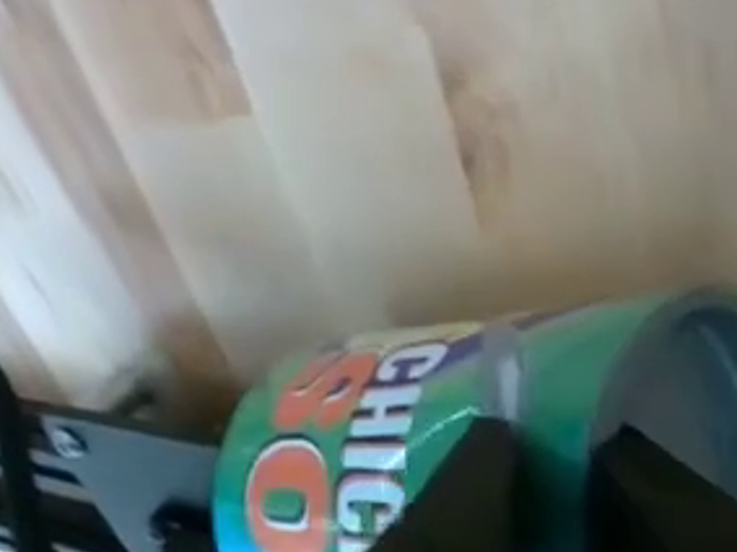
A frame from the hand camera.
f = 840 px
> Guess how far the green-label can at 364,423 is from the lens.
114 millimetres
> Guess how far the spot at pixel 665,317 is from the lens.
101 millimetres
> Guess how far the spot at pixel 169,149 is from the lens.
180 millimetres
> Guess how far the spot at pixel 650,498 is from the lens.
79 millimetres
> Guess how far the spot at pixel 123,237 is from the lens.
205 millimetres
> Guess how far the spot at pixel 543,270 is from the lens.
151 millimetres
